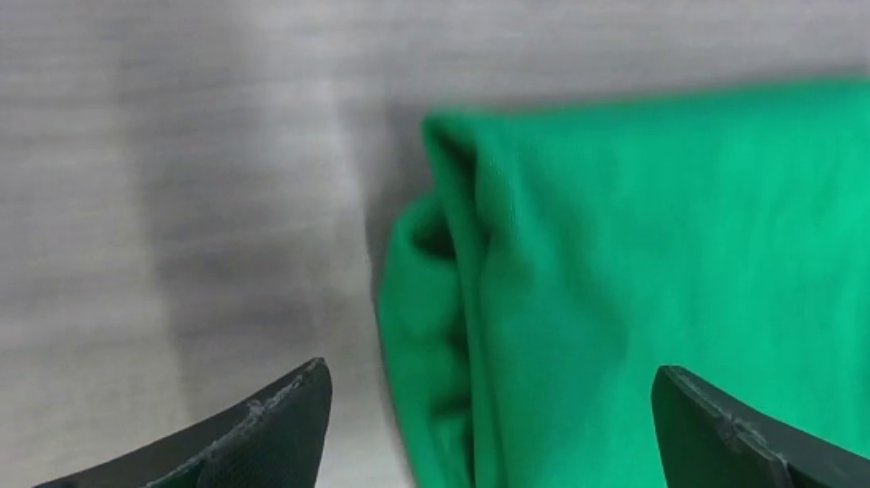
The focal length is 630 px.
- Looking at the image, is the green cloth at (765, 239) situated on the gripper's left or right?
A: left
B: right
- B
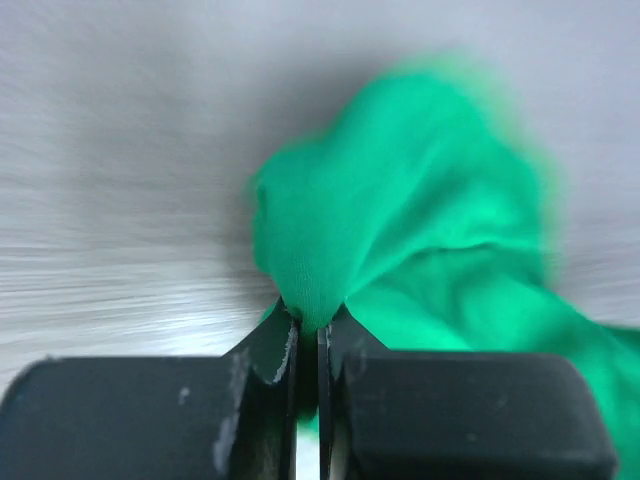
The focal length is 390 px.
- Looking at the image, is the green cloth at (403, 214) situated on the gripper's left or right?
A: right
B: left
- A
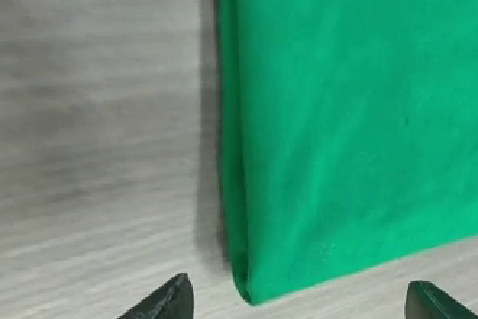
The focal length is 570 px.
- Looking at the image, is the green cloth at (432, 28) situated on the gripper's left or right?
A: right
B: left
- A
